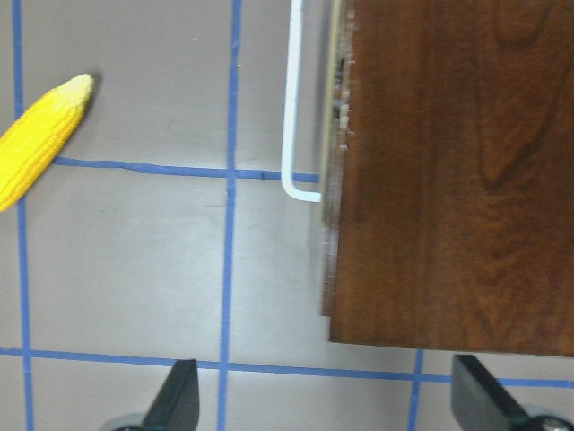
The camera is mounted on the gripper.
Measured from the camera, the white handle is 456 mm away.
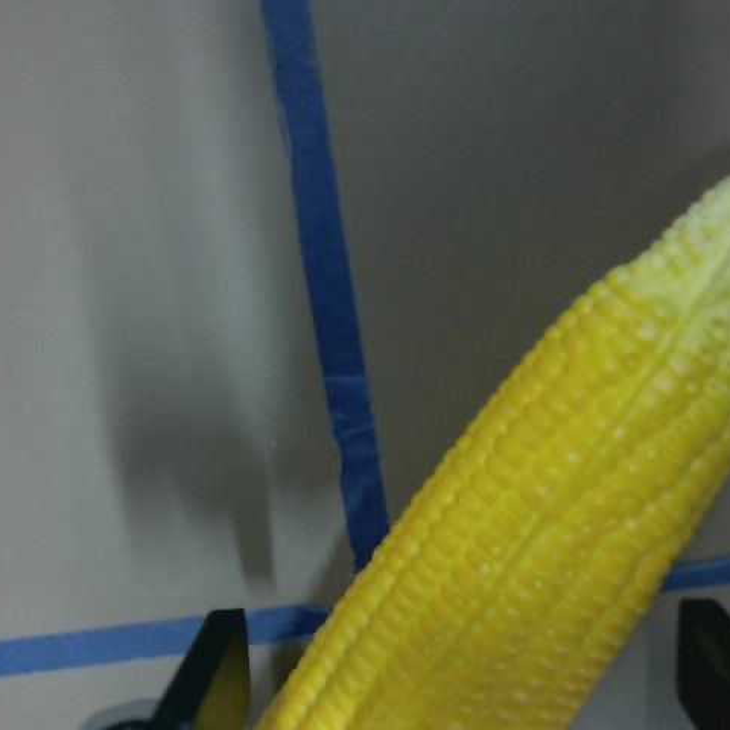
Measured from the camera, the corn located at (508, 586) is 129 mm away.
